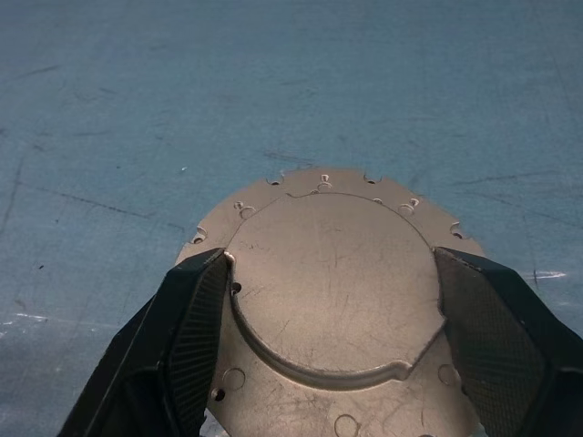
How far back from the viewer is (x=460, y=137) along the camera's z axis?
0.562ft

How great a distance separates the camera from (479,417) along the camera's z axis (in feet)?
0.247

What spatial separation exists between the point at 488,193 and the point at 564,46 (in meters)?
0.111

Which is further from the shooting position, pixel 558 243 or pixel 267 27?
pixel 267 27

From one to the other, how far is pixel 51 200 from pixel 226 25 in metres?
0.164

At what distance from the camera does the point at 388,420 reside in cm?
7.9

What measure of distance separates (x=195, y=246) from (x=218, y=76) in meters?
0.148

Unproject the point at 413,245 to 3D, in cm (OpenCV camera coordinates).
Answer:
(3.5, 0.7, 10.2)

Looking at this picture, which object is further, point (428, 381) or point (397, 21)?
point (397, 21)

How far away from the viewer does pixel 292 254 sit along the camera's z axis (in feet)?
0.332

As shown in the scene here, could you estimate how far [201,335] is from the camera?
77 mm

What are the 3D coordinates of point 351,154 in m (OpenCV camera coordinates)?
(0.030, -0.032, 0.174)

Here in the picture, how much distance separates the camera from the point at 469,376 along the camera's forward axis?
0.080m

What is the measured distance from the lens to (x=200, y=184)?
6.96 inches

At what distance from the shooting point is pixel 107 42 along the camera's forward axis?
262 millimetres

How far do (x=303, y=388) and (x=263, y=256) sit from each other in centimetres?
3.6

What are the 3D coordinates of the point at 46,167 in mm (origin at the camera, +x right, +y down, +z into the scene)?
(-136, -30, 199)

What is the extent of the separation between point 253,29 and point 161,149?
0.114 metres

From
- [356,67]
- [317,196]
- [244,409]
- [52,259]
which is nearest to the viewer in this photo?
[244,409]

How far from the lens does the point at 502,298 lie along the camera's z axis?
0.070m

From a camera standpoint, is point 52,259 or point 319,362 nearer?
point 319,362

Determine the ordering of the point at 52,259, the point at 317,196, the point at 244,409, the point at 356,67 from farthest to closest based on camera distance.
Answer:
the point at 356,67 → the point at 52,259 → the point at 317,196 → the point at 244,409

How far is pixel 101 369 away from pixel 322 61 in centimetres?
20.3
